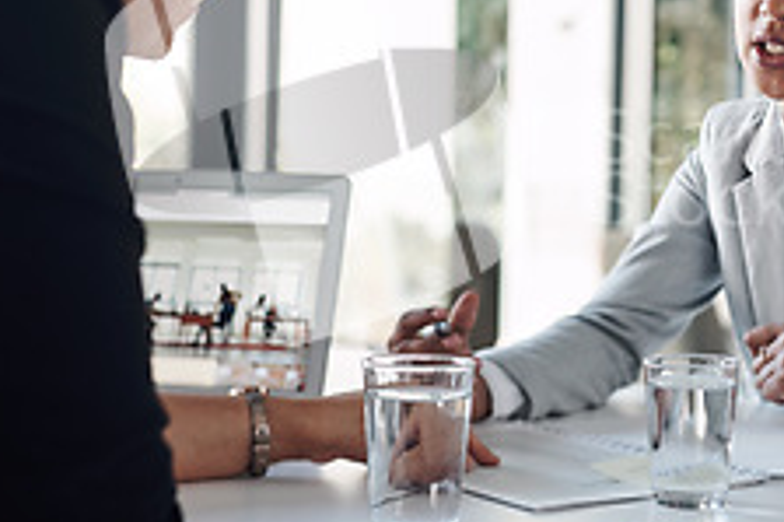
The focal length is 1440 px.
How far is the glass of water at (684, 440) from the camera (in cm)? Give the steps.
Endpoints: (688, 354), (688, 508)
True span ≈ 12.3 cm
Apparent span = 508 - 354 = 154 px
Distance = focal length · true span / apparent span = 1440 · 12.3 / 154 = 115.0 cm
